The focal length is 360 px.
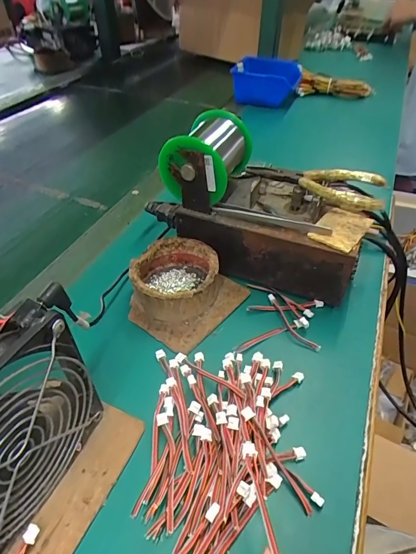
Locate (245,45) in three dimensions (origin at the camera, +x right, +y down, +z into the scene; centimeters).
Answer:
(8.9, -55.3, 87.0)

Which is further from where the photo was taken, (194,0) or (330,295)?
(194,0)

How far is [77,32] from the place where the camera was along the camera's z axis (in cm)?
97.9

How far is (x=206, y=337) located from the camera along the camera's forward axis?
13.19 inches

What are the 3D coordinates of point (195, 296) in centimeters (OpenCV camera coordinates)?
(-1.1, 1.8, 33.0)

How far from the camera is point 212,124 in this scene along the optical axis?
37.9 centimetres

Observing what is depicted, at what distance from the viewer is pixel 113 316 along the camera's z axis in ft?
1.159

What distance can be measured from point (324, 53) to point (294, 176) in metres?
1.076

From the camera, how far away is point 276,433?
264 millimetres

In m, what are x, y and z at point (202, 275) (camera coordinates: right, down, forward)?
(-0.005, -0.002, 0.391)

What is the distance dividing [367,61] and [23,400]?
4.847ft

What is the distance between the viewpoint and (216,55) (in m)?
0.990

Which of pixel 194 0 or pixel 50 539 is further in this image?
pixel 194 0

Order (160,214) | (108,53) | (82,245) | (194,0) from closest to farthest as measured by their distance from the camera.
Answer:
(160,214) < (82,245) < (194,0) < (108,53)

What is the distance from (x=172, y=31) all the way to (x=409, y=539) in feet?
4.390

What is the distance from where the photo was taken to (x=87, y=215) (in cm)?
48.2

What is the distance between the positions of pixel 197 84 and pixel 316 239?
38.63 inches

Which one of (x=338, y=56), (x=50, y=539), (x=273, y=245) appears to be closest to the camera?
(x=50, y=539)

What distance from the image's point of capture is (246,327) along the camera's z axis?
1.136 ft

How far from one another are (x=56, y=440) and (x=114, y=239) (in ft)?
0.861

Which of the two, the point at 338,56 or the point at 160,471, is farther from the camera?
the point at 338,56

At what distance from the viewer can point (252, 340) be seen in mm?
327

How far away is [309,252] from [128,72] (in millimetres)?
960
